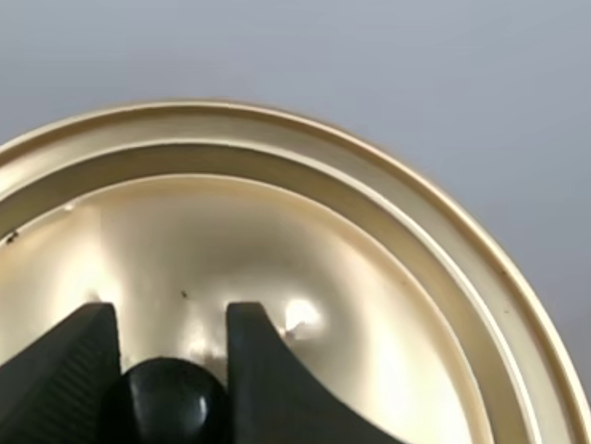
Seen from the camera, the spot at (449, 171) lies at a depth of 38 centimeters.
Judging by eye, the spot at (574, 80) is 37 centimeters from the camera.
From where the picture was taken, the spot at (249, 58) is about 32 centimeters away.
Along the camera's viewing axis, the spot at (329, 24) is 32 centimeters out.
In this image, the depth of the spot at (430, 107) is roughly 36 centimeters.
